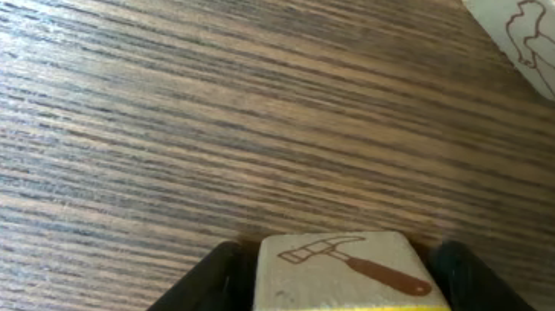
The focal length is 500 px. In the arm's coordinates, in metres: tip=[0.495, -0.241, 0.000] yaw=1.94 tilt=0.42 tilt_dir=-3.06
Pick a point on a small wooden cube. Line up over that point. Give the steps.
Small wooden cube: pixel (349, 304)
Going straight down, the gripper lands at: (341, 268)
Error right in the image ≈ -0.001 m
Error up in the image ≈ 0.005 m (measured in the arm's xy plane; from this camera angle, the point appears below the landing spot)
Image right, in the arm's axes = (cos(yaw), sin(yaw)) = (cos(1.94), sin(1.94)) = (-0.361, 0.933)
Image up, in the arm's axes = (-sin(yaw), cos(yaw)) = (-0.933, -0.361)
Move = error right × image right + error up × image up = -0.001 × (-0.361, 0.933) + 0.005 × (-0.933, -0.361) = (-0.004, -0.003) m
New position = tip + move = (0.495, -0.241) + (-0.004, -0.003) = (0.491, -0.244) m
Length of the move = √((-0.004)² + (-0.003)²) = 0.005 m
Lined up before the move (within 0.02 m)? 0.005 < 0.02, so yes
